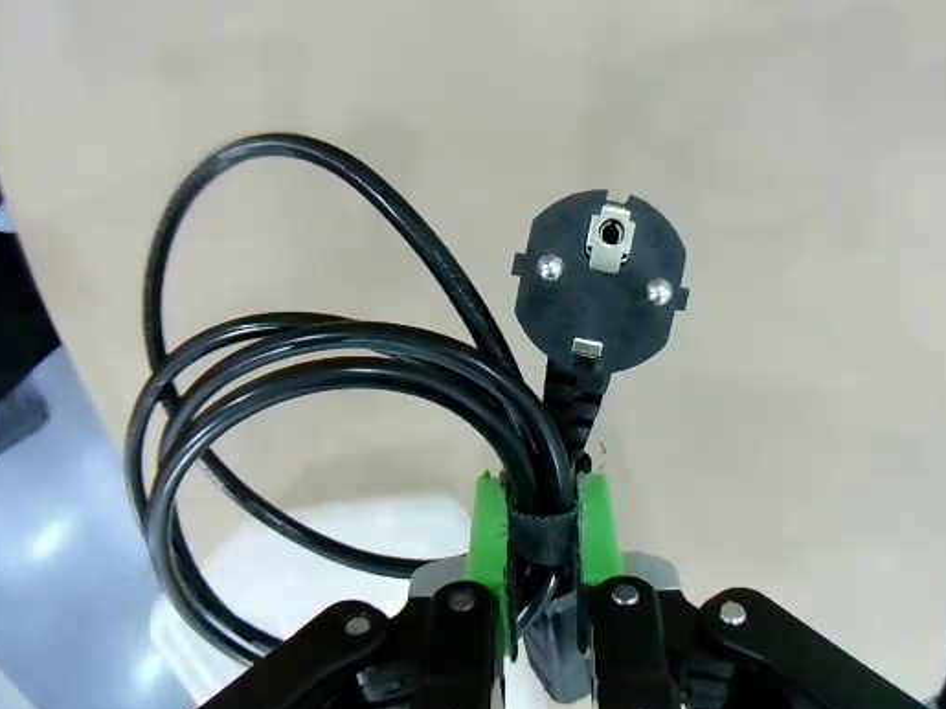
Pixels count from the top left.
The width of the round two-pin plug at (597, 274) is 3.2 cm.
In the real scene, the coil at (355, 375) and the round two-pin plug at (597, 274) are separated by 5.5 cm, point to point.
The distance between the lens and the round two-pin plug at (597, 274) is 13.0 cm.
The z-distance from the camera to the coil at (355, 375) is 13.7 cm.
